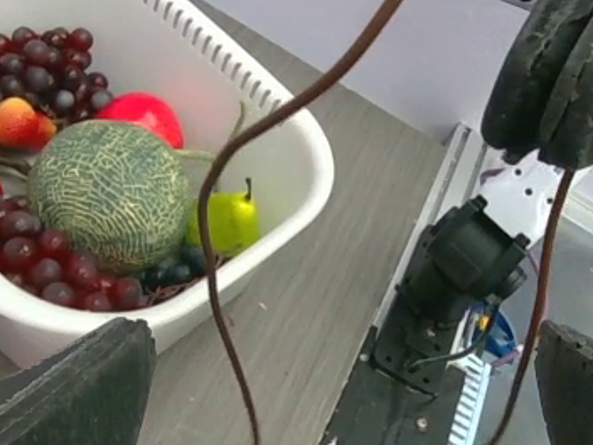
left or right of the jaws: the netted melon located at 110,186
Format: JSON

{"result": "left"}

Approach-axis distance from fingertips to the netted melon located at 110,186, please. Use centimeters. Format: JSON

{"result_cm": 24.5}

